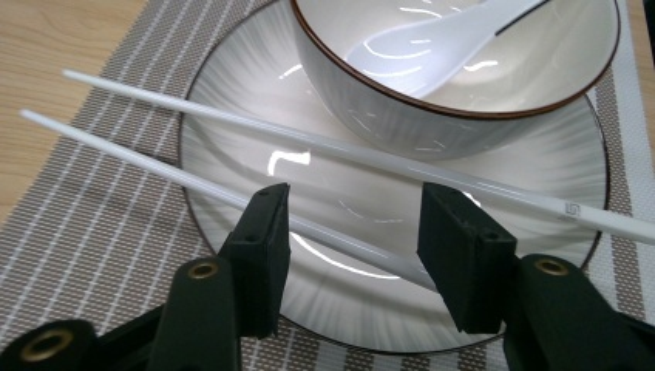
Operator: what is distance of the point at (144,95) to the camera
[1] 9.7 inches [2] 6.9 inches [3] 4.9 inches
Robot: 2
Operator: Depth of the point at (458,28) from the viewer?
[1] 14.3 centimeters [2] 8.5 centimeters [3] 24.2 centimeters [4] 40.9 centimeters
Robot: 1
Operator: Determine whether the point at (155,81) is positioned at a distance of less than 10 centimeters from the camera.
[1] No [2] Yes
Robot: 1
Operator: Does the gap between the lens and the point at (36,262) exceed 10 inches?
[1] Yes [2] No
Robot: 2
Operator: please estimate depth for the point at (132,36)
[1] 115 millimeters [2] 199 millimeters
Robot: 2
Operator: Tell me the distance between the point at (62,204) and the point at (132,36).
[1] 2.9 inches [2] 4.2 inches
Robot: 2
